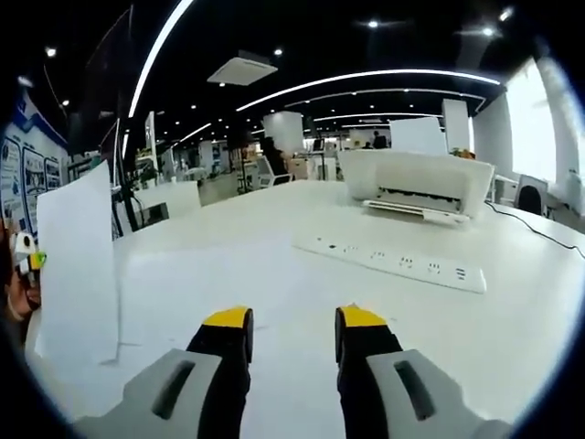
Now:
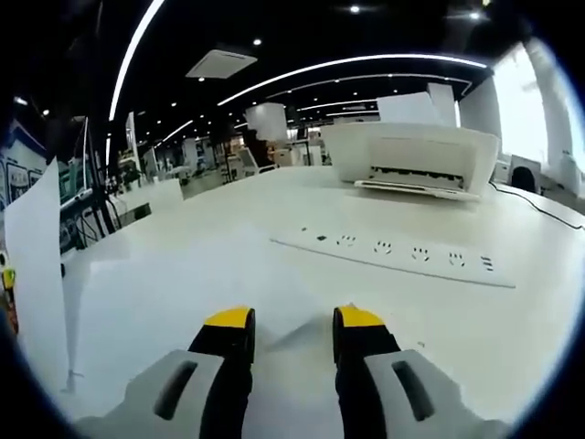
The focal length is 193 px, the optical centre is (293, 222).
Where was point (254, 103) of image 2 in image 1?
[272, 111]
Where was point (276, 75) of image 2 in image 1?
[295, 85]
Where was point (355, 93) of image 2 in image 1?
[371, 106]
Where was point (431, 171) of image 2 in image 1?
[432, 194]
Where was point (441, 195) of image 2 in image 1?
[437, 216]
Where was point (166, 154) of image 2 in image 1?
[182, 154]
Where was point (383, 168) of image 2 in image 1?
[389, 189]
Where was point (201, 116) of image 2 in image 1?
[219, 120]
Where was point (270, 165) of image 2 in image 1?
[285, 174]
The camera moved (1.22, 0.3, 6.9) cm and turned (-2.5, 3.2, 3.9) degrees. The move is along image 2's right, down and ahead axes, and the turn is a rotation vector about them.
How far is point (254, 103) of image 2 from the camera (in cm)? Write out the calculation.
In image 1: (272, 111)
Lens distortion: too large to triangulate
Depth: about 464.4 cm
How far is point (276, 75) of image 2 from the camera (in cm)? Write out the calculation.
In image 1: (295, 85)
Lens distortion: too large to triangulate
Depth: about 341.7 cm
